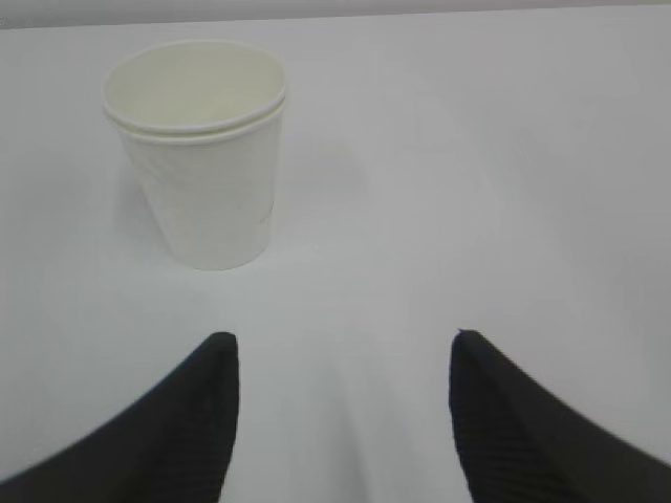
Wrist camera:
Give me the range from the camera to point (445, 27). I need it in cm.
Answer: 45.5
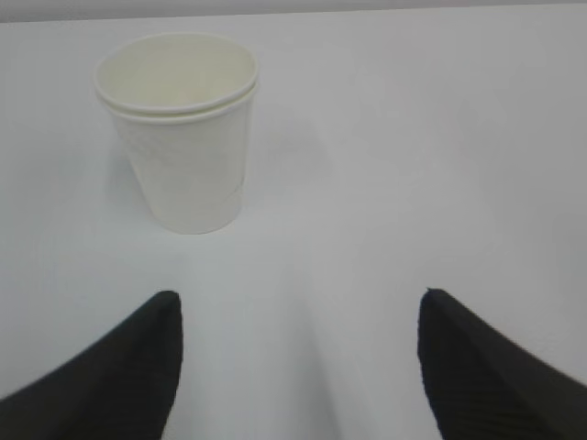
Give me the range from the camera to point (478, 106). I need it in cm.
Answer: 34.9
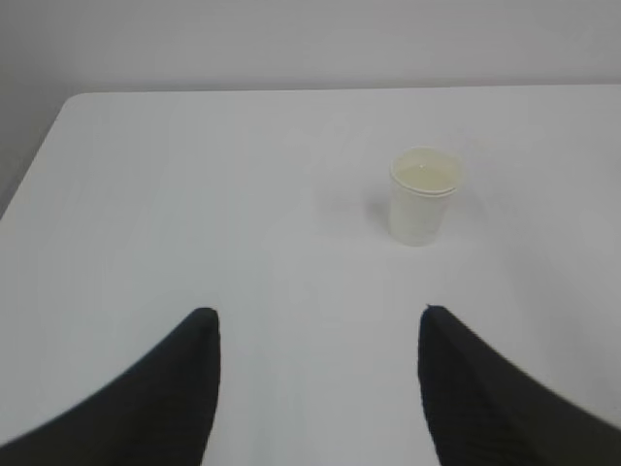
Give me the range from the camera to point (408, 104). I need it in cm.
Answer: 70.1
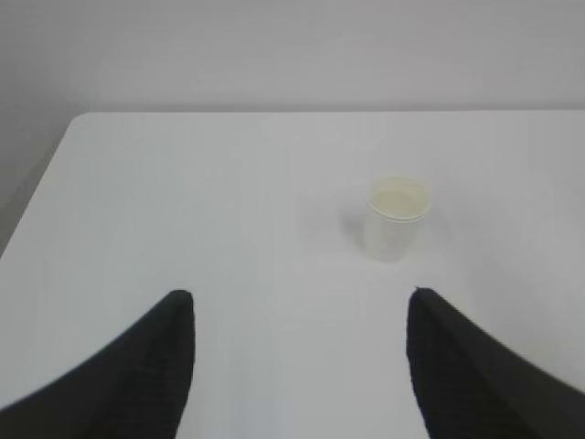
Give me the range from the camera to point (15, 81). I need it in cm.
Answer: 70.7
